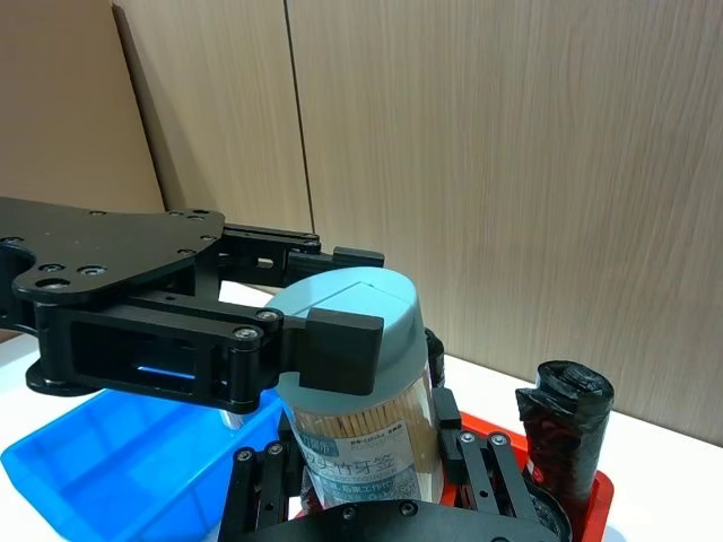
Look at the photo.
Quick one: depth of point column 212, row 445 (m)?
0.474 metres.
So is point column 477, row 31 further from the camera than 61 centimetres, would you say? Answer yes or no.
No.
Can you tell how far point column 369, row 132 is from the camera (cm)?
54.0 centimetres.
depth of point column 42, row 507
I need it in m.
0.333 metres.
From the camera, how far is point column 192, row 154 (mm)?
774 millimetres.
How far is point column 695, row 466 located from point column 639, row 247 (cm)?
21.2 centimetres.
